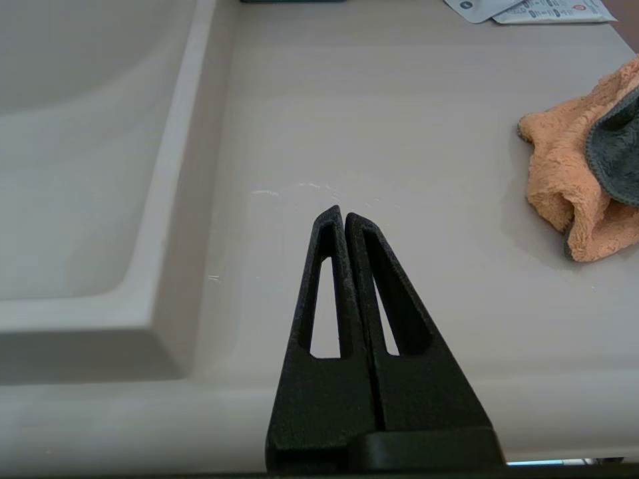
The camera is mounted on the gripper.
counter visible?
=> yes
Not the pixel distance, the real one: how far is the spot at pixel (x=546, y=113) from the spot at pixel (x=456, y=444)? Report lengths in inches.
=> 12.4
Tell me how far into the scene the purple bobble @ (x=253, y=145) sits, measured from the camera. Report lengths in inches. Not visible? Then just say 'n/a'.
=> n/a
